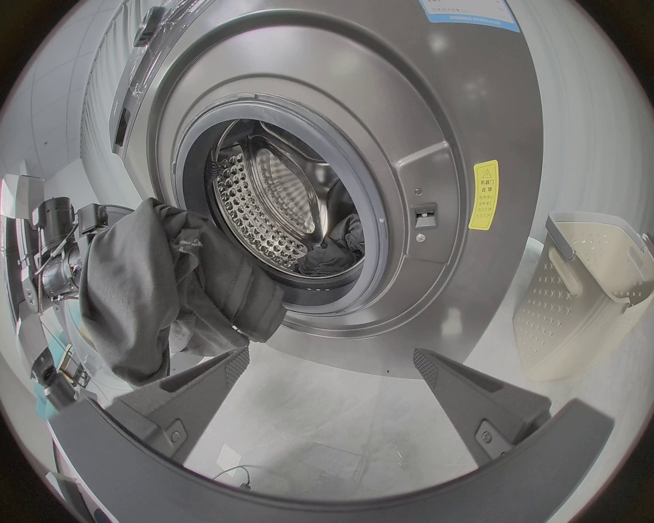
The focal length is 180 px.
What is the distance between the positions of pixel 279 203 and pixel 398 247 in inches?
16.97

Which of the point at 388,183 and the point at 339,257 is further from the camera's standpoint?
the point at 339,257

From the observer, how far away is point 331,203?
45.7cm

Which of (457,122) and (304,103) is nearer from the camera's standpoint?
(457,122)

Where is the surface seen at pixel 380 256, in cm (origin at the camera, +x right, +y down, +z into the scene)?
(5.4, -0.4, 17.5)

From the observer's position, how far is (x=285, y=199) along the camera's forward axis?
0.493 metres

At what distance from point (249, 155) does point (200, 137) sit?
0.358 metres

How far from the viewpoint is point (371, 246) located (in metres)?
0.170

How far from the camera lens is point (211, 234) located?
0.176 meters

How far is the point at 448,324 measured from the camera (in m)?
0.201

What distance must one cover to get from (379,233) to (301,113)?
0.389 ft

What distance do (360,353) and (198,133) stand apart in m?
0.454

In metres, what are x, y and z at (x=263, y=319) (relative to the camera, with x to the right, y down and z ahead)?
(-0.088, 0.081, 0.230)

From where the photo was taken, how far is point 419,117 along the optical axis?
87 millimetres

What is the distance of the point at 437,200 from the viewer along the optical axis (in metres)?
0.119

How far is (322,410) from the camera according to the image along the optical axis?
40.1 centimetres

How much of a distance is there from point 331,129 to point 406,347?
1.068ft

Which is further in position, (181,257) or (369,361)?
(369,361)

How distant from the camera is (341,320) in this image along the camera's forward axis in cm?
29.1

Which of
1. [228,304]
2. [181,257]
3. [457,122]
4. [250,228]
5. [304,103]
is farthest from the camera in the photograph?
[250,228]

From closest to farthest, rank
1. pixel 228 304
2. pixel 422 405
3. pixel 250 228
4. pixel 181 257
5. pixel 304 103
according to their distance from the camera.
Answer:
pixel 304 103
pixel 181 257
pixel 228 304
pixel 422 405
pixel 250 228

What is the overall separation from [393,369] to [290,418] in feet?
1.087

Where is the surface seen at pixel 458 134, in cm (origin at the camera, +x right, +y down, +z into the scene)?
(8.4, -8.2, 8.1)
